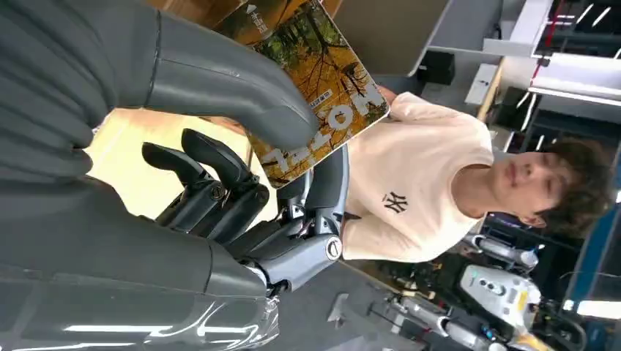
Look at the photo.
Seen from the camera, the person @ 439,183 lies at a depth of 33.1 in.
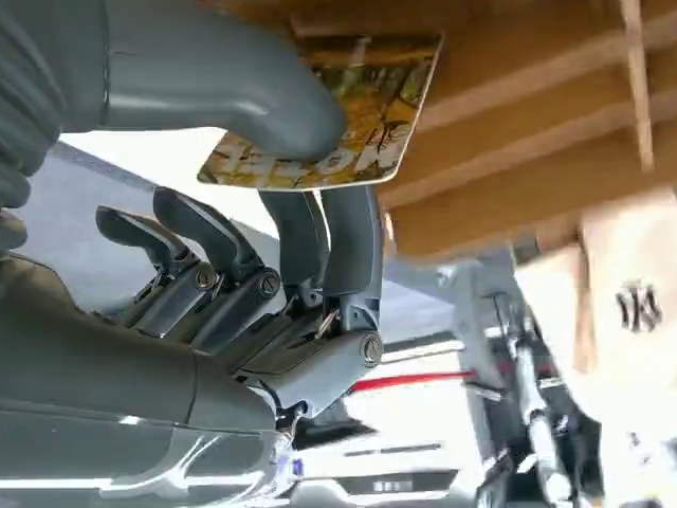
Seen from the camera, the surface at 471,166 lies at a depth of 6.6 in.
